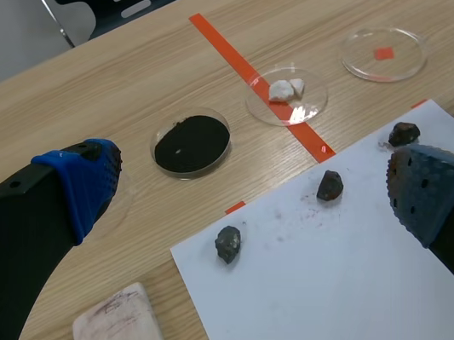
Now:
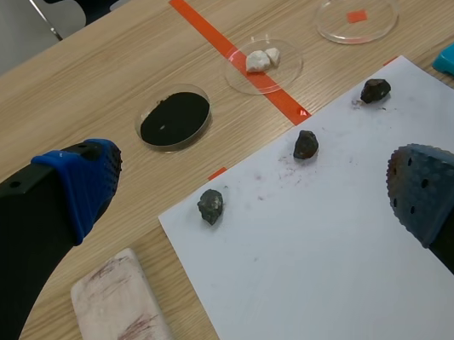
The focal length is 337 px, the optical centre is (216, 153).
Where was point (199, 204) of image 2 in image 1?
[217, 241]
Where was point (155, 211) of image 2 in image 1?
[167, 243]
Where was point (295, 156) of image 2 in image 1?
[319, 197]
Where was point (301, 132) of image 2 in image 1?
[327, 172]
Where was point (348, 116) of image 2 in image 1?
[375, 158]
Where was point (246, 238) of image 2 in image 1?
[264, 281]
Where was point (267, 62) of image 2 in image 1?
[291, 93]
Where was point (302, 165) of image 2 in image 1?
[326, 207]
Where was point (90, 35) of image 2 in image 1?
[105, 45]
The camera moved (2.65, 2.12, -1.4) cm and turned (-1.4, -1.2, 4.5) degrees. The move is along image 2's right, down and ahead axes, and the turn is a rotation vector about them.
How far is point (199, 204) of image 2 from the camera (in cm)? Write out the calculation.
Match in image 1: (217, 241)
Lens distortion: small
With the camera's turn undone = (217, 241) rotated by (1.4, 1.2, -4.5) degrees = (231, 232)
Parallax in x = 231 − 199 = 32 px
Pixels from centre = 231 − 216 = 15 px
Depth = (focal length × move right − pixels from centre × move ahead) ÷ parallax = (337 × 2.65 − 15 × (-1.4)) ÷ 32 = (893.05 − (-21)) ÷ 32 = 914.05 ÷ 32 = 28.6 cm
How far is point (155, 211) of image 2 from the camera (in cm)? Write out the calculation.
Match in image 1: (167, 243)
Lens distortion: small
With the camera's turn undone = (167, 243) rotated by (1.4, 1.2, -4.5) degrees = (181, 237)
Parallax in x = 181 − 155 = 26 px
Pixels from centre = 181 − 216 = -35 px
Depth = (focal length × move right − pixels from centre × move ahead) ÷ parallax = (337 × 2.65 − (-35) × (-1.4)) ÷ 26 = (893.05 − 49) ÷ 26 = 844.05 ÷ 26 = 32.5 cm
